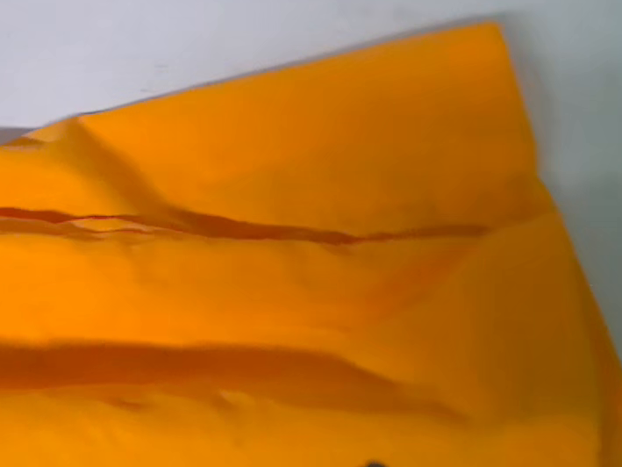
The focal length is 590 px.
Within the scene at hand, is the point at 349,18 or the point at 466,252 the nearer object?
the point at 466,252

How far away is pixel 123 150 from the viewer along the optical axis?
0.953 feet

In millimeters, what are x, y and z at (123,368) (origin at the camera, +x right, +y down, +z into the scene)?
(-82, 55, 251)

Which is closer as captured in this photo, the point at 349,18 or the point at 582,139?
the point at 582,139

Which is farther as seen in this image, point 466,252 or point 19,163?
point 19,163

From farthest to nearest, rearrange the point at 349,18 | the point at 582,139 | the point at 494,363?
the point at 349,18 → the point at 582,139 → the point at 494,363

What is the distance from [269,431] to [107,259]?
95mm

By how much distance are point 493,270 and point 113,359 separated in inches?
6.07

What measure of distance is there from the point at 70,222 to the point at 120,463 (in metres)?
0.109

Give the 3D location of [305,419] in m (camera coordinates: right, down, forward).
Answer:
(-0.006, 0.061, 0.229)

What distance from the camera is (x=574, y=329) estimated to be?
0.771ft

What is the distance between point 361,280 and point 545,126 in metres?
0.096

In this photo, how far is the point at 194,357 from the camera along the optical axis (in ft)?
0.837

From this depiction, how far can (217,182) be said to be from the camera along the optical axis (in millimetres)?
285

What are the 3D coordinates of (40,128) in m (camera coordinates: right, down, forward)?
(-0.149, -0.053, 0.299)

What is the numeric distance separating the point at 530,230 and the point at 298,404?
0.343 feet

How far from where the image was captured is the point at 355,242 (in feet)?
0.889

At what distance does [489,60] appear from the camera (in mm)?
274

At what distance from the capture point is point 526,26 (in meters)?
0.288

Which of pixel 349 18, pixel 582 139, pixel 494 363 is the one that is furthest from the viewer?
pixel 349 18

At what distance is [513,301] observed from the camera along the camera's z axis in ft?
0.796

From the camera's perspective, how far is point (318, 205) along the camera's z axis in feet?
0.906

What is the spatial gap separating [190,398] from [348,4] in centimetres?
19.2
